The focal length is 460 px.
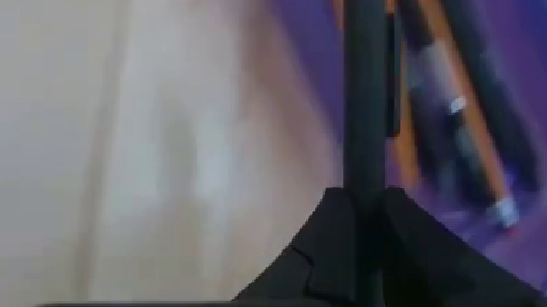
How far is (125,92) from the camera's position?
165mm

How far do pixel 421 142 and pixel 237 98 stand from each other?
90 mm

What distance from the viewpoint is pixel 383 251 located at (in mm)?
84

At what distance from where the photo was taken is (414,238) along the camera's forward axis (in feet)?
0.254

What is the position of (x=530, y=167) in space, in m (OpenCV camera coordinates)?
(0.141, 0.008, 0.240)

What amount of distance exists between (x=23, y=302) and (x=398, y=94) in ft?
0.414

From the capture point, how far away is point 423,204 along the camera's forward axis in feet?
0.692

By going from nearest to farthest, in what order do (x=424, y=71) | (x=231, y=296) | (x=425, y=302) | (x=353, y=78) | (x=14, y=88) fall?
(x=425, y=302), (x=353, y=78), (x=14, y=88), (x=231, y=296), (x=424, y=71)

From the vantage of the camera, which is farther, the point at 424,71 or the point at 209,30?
the point at 424,71

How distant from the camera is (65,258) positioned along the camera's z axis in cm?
15.2

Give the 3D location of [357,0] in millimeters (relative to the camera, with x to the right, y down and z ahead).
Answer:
(19, -34, 100)

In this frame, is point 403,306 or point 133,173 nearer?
point 403,306

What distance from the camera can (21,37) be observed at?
15.4 cm

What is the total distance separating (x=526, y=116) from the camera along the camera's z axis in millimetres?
245

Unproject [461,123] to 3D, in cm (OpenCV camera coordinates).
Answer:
(9.2, -1.4, 21.6)

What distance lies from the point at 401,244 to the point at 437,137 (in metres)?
0.150

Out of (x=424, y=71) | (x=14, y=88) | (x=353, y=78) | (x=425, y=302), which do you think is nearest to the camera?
(x=425, y=302)

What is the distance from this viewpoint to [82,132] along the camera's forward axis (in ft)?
0.519

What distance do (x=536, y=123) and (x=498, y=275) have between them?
0.218 meters

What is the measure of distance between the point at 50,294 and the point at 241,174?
0.073 m

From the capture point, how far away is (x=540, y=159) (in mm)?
245

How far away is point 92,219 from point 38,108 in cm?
4.0

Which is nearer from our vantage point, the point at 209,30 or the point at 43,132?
the point at 43,132
